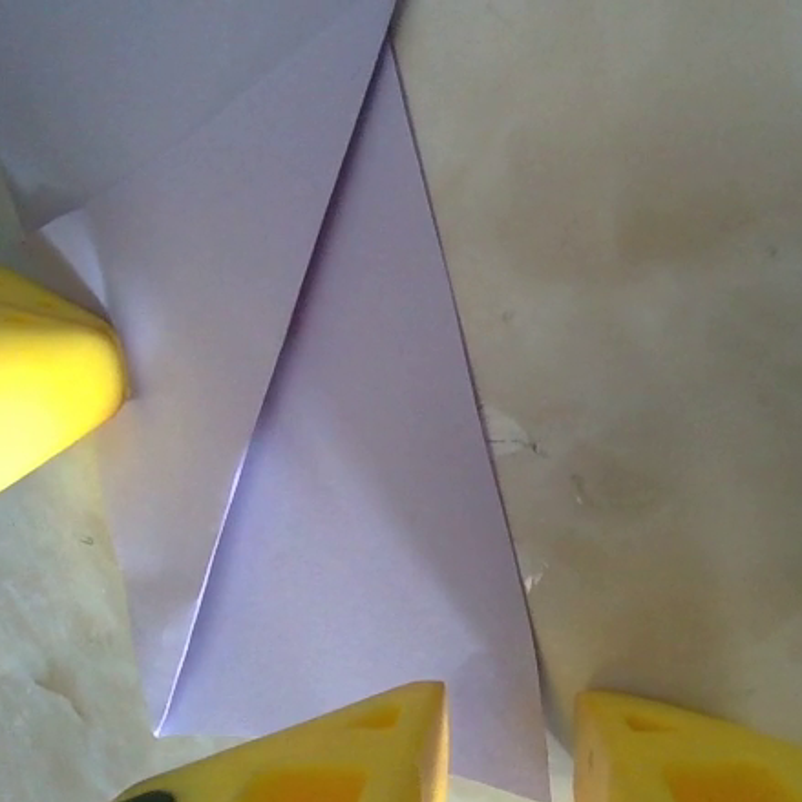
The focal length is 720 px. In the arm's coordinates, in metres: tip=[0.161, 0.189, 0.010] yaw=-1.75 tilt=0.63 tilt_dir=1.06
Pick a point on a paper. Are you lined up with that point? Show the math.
Paper: at (189, 229)
Spot straight below the gripper: (530, 705)
Error right in the picture: about -0.063 m
Error up in the picture: about 0.063 m
Picture right, in the arm's axes = (cos(yaw), sin(yaw)) = (cos(-1.75), sin(-1.75)) = (-0.178, -0.984)
Picture up, in the arm's axes = (-sin(yaw), cos(yaw)) = (0.984, -0.178)
Move = error right * picture right + error up * picture up = -0.063 * (-0.178, -0.984) + 0.063 * (0.984, -0.178) = (0.073, 0.051) m
New position = tip + move = (0.161, 0.189) + (0.073, 0.051) = (0.234, 0.240) m
Distance to move = sqrt(0.073^2 + 0.051^2) = 0.089 m
Lined up (within 0.02 m)? 0.089 >= 0.02, so no
